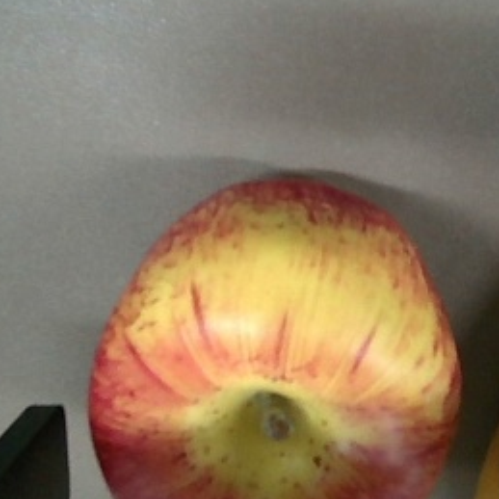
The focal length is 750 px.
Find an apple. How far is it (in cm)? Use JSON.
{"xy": [276, 380], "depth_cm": 12.5}
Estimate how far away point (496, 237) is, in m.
0.19
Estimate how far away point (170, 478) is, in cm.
12.9
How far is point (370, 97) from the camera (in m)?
0.18
